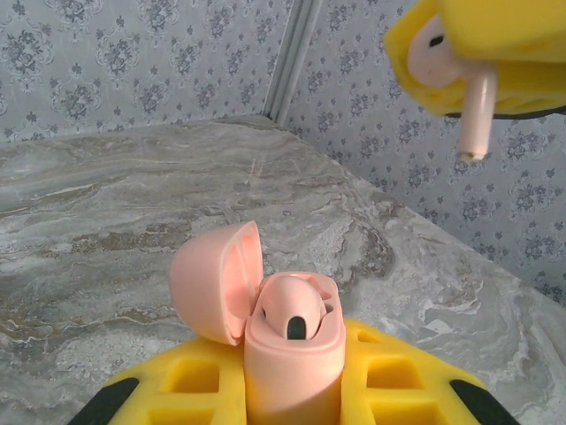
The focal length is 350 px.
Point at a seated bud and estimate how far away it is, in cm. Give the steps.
Position in the image: (296, 320)
Edge pixels: (269, 284), (316, 331)
Apparent size = √((316 − 269)² + (331 − 284)²) = 66 px
Actual size ≈ 1.1 cm
Distance from the camera = focal length × actual size ÷ apparent size = 350 × 1.1 ÷ 66 = 5.8 cm
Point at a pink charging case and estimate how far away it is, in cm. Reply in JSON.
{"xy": [296, 359], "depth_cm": 5.3}
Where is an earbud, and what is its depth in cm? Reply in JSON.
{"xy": [476, 111], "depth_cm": 7.6}
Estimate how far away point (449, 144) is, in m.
0.601
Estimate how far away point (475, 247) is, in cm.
62.6
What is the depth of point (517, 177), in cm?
55.0
